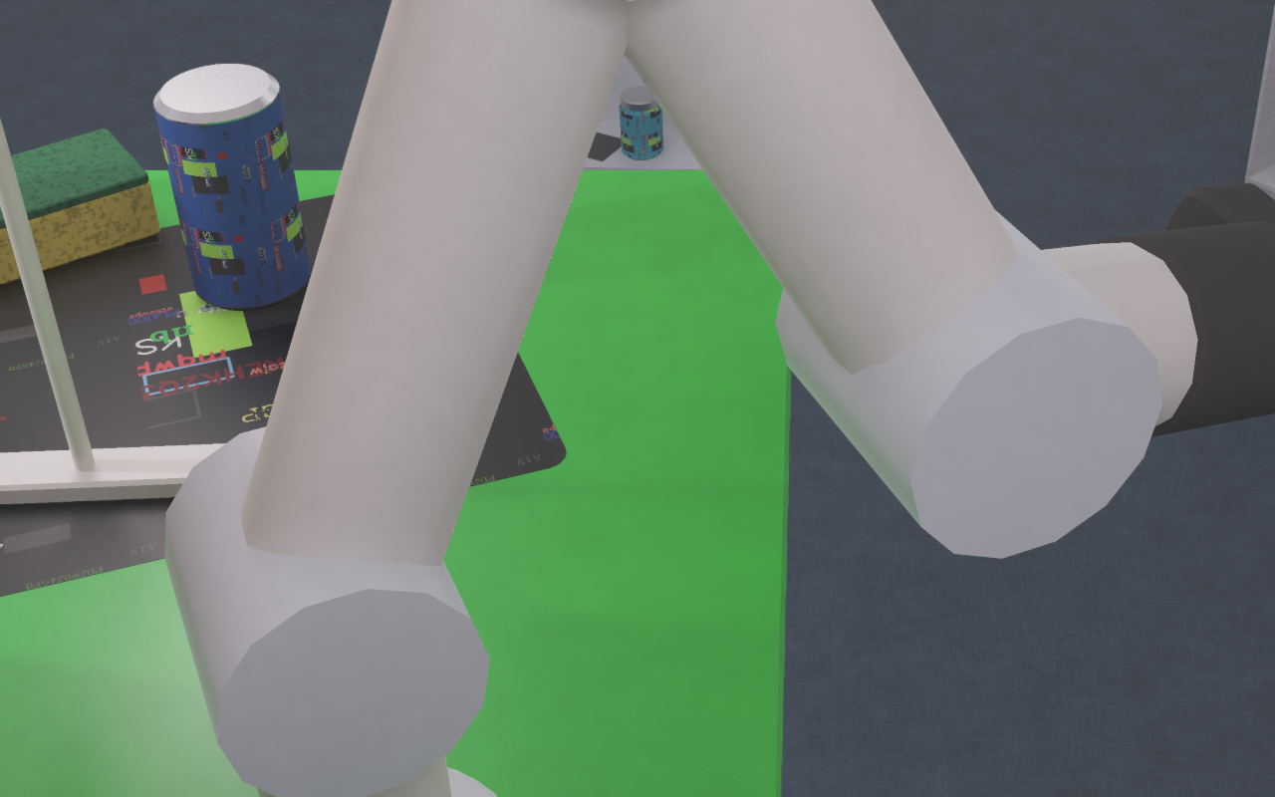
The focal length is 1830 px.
Q1. Point (1233, 308) closer than the can at (234, 185)? Yes or no?
A1. yes

Q2. Can you see whether point (1187, 79) or point (268, 719) is farther from the camera?
A2. point (1187, 79)

Q3. Between point (410, 484) and point (32, 333), which is nearer the lens?
A3. point (410, 484)

Q4. For this image, determine the depth of point (211, 213).
A4. about 38.5 in

Q5. From where this photo was taken, how far away is point (715, 554)?
A5. about 32.8 in

Q6. How far from point (715, 554) is the can at (234, 185)?
A6. about 13.3 in

Q7. Point (1187, 79) and point (410, 484): distance?
A7. about 110.3 in

